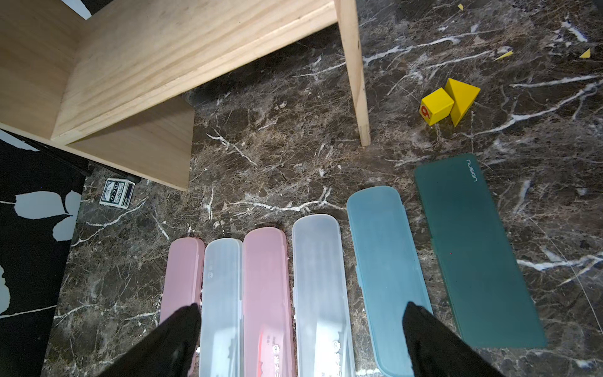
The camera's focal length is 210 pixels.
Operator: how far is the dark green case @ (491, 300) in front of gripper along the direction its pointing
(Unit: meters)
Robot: 0.092 meters
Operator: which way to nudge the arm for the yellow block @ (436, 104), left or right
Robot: right
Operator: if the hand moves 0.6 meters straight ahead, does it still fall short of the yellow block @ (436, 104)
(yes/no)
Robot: no
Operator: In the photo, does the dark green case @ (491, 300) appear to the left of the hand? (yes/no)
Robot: no
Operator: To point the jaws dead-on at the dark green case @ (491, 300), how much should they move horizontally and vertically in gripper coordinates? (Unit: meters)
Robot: 0.203 meters right / 0.106 meters down
